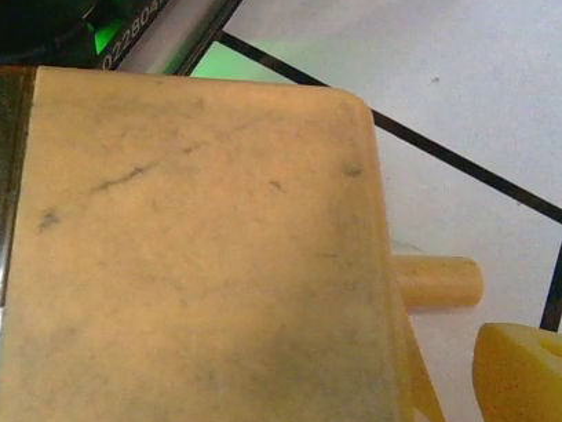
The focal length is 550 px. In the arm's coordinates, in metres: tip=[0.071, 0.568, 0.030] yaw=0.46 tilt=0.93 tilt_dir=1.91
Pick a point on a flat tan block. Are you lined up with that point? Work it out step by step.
Flat tan block: pixel (183, 290)
Spot straight below the gripper: (221, 357)
Offset right in the image ≈ -0.009 m
Offset up in the image ≈ 0.004 m
Image right, in the arm's axes = (cos(yaw), sin(yaw)) = (cos(0.46), sin(0.46)) = (0.896, 0.444)
Image up, in the arm's axes = (-sin(yaw), cos(yaw)) = (-0.444, 0.896)
Move = offset right × image right + offset up × image up = -0.009 × (0.896, 0.444) + 0.004 × (-0.444, 0.896) = (-0.010, 0.000) m
New position = tip + move = (0.071, 0.568) + (-0.010, 0.000) = (0.061, 0.568) m
Length of the move = √((-0.010)² + 0.000²) = 0.010 m
Lined up (within 0.02 m)? 0.010 < 0.02, so yes
